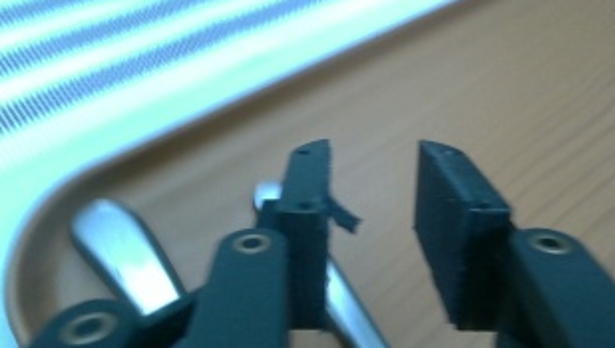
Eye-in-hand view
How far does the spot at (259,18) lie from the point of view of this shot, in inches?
Maybe 7.6in.
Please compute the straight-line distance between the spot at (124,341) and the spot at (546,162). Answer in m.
Estimated: 0.175m.
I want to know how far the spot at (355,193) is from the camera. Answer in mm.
Around 154mm.
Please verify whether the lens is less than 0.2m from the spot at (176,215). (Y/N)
Y.
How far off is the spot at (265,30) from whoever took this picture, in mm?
Around 190mm.
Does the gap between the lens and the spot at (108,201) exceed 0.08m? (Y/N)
Y.
